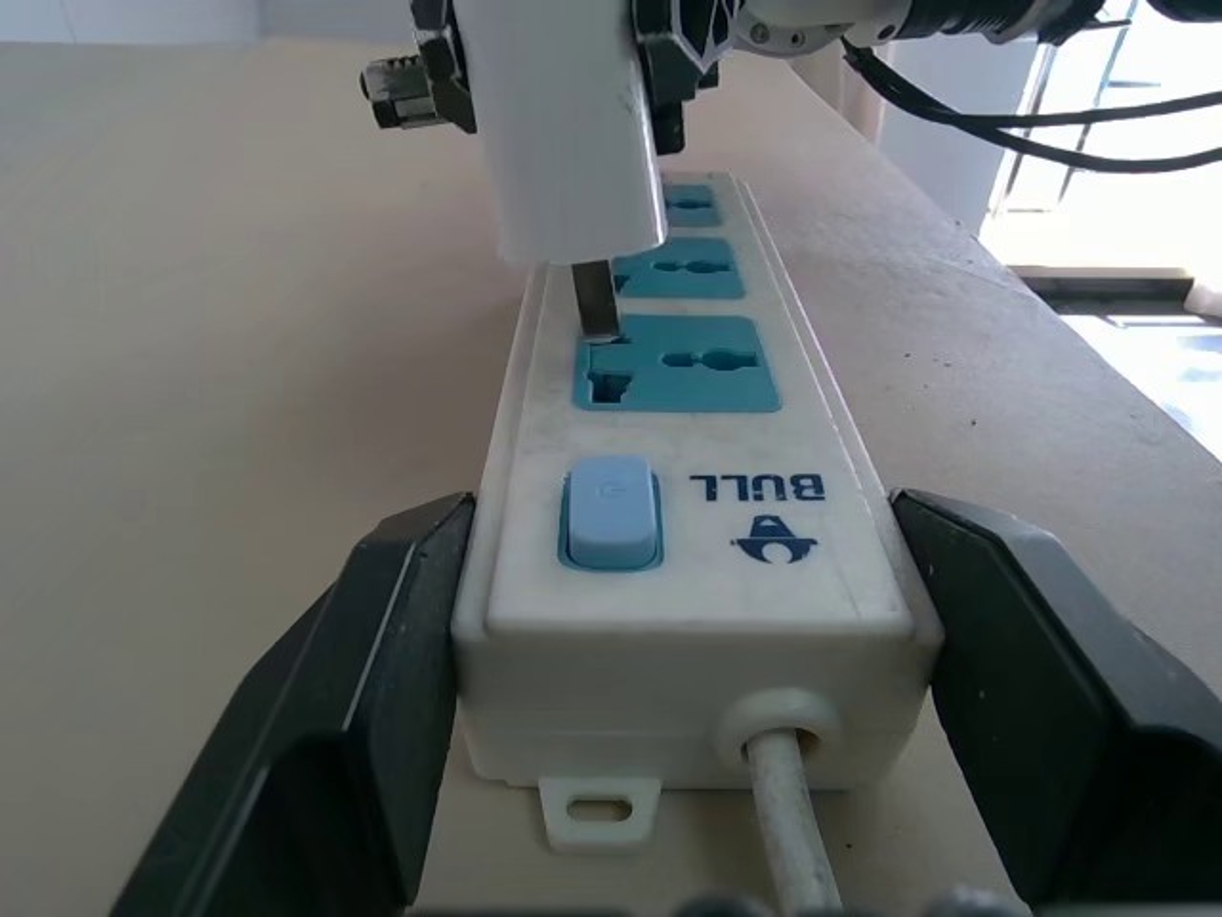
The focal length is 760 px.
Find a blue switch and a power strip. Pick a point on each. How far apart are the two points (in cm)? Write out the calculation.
Blue switch: pixel (608, 514), depth ~ 9.3 cm
Power strip: pixel (690, 577), depth ~ 8.9 cm
Difference across the image ~ 1.2 cm
Depth difference = 9.3 - 8.9 = 0.4 cm
Straight-line distance = sqrt(difference across the image**2 + depth difference**2) = sqrt(1.2**2 + 0.4**2) = 1.3 cm
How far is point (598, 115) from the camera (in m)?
0.095
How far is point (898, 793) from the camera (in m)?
0.101
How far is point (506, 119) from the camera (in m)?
0.095
